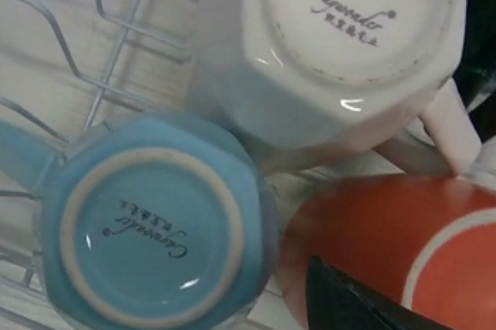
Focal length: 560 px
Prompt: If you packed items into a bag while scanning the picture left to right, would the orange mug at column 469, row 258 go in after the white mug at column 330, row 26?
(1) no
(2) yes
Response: (2)

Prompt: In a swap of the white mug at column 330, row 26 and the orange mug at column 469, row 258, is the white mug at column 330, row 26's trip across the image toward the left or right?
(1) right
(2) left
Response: (1)

